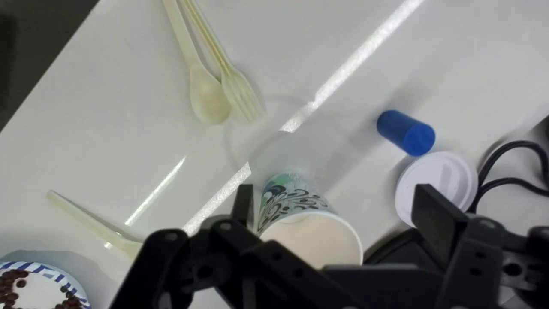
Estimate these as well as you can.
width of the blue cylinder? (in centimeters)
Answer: 2.9
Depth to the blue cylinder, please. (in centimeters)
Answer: 27.5
